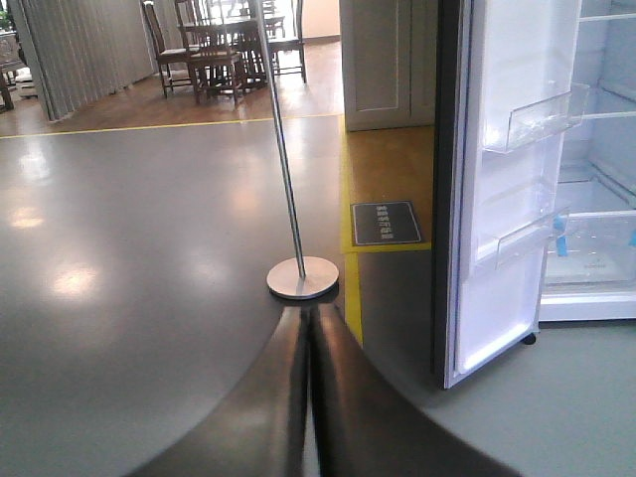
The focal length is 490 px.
Operator: Camera distance of the dark floor mat at (x=387, y=222)? [meters] Leave out the unit.
Robot: 2.23
Operator: Camera distance of the point at (x=400, y=87)? [meters] Leave out the unit.
Robot: 3.57
Operator: Camera distance of the point at (x=377, y=422)? [meters] Leave out the unit.
Robot: 0.07
Operator: Camera distance of the point at (x=311, y=377)? [meters] Leave out the unit.
Robot: 0.08
Operator: Camera distance of the point at (x=546, y=241)? [meters] Leave out the unit.
Robot: 1.26
Operator: Camera distance of the point at (x=292, y=341)? [meters] Leave out the unit.
Robot: 0.09
Operator: What's the z-distance of the point at (x=248, y=246) from the camera? [meters] Leave out the unit.
Robot: 2.12
